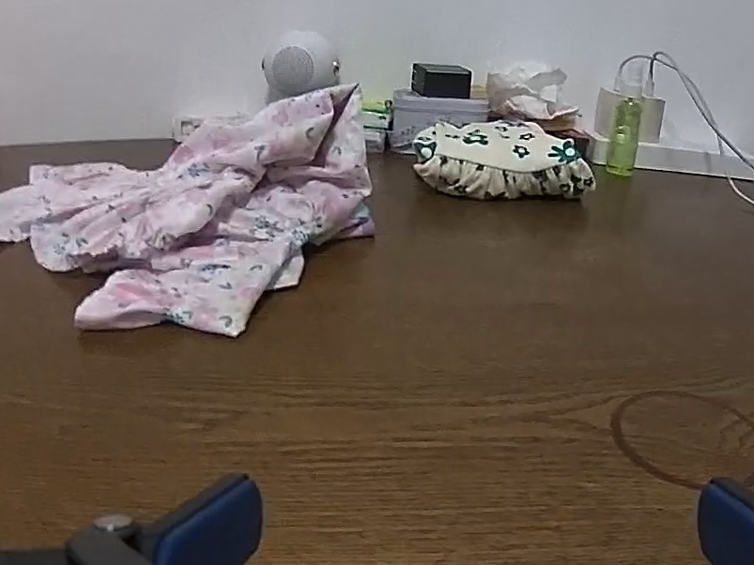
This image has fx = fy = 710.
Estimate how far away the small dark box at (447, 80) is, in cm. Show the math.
Physical size ≈ 6.5 cm
Opposite edges: (413, 79), (471, 82)
Size in pixels = sqrt((471 - 413)^2 + (82 - 79)^2) = 58 px
Depth = focal length * physical size / size in pixels = 710 * 6.5 / 58 = 79.6 cm
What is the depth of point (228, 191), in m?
0.427
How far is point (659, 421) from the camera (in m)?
0.326
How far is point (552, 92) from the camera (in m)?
0.753
